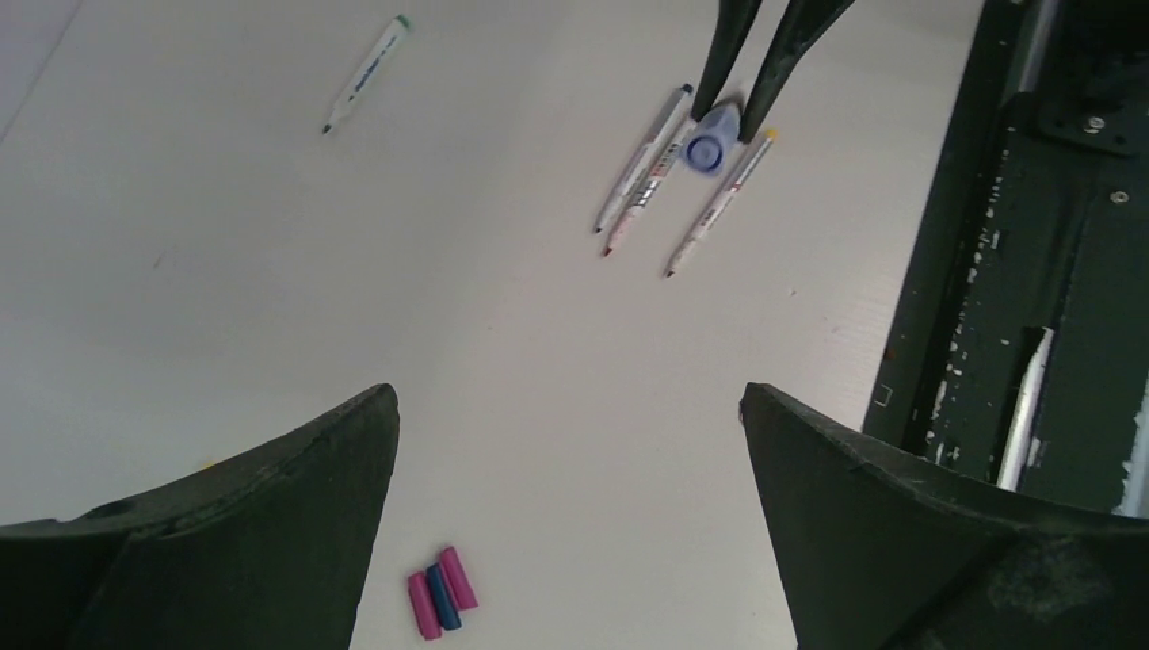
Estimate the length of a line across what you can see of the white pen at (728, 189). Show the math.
True size ≈ 13.4 cm
Opposite edges: (668, 277), (770, 130)
Size in pixels = √((770 - 668)² + (277 - 130)²) = 179 px
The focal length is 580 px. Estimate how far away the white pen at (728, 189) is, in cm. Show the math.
Depth = focal length · true size / size in pixels = 580 · 13.4 / 179 = 43.4 cm
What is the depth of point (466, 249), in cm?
42.6
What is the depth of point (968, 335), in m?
0.389
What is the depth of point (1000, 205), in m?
0.403
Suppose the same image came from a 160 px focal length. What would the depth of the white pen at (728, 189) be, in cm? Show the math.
Depth = focal length · true size / size in pixels = 160 · 13.4 / 179 = 12.0 cm
